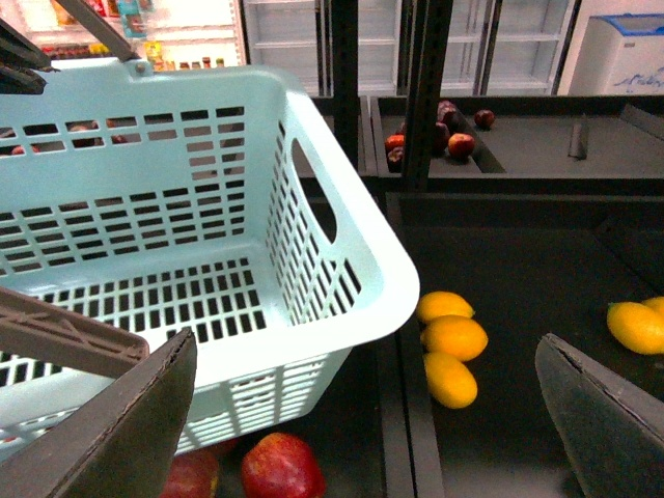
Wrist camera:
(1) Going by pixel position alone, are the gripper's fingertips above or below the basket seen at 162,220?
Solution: The gripper's fingertips appear below the basket seen at 162,220 in the picture.
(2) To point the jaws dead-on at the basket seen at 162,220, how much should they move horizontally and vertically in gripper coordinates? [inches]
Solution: Move 7in to the left and 4in down.
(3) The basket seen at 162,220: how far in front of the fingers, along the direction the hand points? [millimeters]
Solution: About 301mm.
